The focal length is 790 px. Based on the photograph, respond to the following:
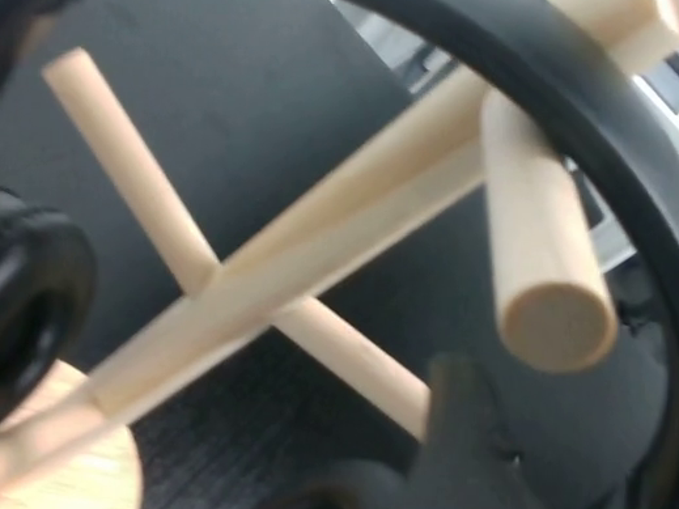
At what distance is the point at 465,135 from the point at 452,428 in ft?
0.23

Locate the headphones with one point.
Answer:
(463, 11)

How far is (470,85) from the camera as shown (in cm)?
14.4

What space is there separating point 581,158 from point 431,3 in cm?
2.9

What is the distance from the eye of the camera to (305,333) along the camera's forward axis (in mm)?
200

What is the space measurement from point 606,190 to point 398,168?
2.33 inches

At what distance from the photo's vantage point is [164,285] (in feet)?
1.44

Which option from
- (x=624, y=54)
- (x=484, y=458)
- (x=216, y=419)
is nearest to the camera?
(x=484, y=458)

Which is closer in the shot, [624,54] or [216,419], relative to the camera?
[624,54]

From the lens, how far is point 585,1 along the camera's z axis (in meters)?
0.12

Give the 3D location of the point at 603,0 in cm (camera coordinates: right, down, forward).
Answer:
(4.0, -3.9, 12.2)

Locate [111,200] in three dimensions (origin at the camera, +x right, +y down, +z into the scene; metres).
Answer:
(-0.130, -0.031, 0.455)

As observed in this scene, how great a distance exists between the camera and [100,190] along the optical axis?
455 millimetres

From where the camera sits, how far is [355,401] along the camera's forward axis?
47.3cm

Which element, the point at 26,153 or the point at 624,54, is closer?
the point at 624,54

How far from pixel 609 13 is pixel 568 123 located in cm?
2.8

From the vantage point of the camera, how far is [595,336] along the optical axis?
3.34 inches

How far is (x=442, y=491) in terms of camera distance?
8.1cm
